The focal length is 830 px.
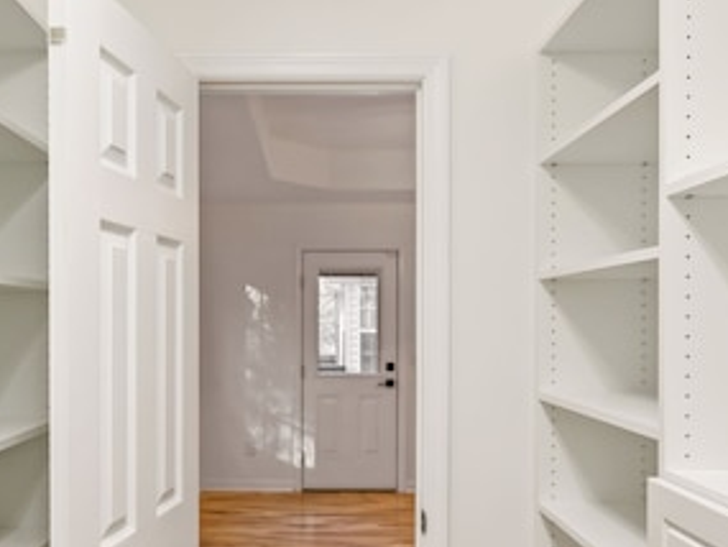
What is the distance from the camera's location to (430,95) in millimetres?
2272

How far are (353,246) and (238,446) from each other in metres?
1.91

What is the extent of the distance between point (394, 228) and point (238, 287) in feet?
4.49

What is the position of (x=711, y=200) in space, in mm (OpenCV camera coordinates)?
(559, -114, 1409)

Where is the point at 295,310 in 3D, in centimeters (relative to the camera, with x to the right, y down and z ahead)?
(-58, 31, 680)

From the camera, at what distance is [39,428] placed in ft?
6.18

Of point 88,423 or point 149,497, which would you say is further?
point 149,497

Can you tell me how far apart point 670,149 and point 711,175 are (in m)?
0.16

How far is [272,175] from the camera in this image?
6119 millimetres

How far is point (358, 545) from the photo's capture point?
5.22 meters

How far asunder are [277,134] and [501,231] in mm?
3532

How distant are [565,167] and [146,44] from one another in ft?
3.70

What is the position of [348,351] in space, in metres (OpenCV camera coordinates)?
(-0.14, 0.66, 6.88)

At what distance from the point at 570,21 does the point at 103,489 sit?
4.85 feet

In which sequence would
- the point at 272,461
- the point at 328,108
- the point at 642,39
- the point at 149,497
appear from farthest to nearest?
1. the point at 272,461
2. the point at 328,108
3. the point at 642,39
4. the point at 149,497

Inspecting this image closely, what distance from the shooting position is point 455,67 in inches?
90.3

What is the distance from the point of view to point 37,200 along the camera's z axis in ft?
6.88

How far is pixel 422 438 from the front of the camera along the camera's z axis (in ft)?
7.39

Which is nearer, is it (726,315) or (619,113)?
(726,315)

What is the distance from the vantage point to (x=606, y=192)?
2246 millimetres

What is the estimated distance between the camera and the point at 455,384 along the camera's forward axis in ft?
7.33

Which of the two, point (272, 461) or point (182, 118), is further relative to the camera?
point (272, 461)

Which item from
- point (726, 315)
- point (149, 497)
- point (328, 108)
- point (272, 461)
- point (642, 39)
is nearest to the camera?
point (726, 315)
